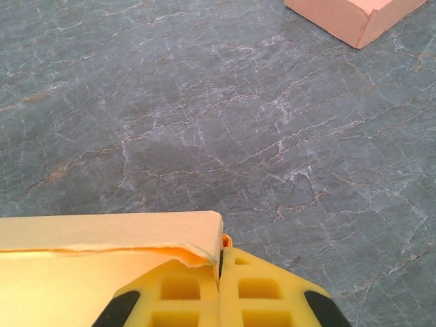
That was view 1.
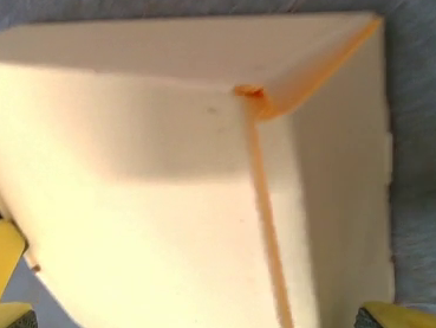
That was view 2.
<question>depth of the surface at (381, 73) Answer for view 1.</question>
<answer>25.5 centimeters from the camera.</answer>
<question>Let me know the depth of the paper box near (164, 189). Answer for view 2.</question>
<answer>9.5 centimeters, roughly.</answer>
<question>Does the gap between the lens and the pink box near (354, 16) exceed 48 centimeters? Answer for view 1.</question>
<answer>No.</answer>
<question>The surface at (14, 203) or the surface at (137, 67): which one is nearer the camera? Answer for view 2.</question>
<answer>The surface at (137, 67).</answer>
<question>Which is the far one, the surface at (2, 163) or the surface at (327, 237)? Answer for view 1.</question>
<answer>The surface at (2, 163) is farther.</answer>
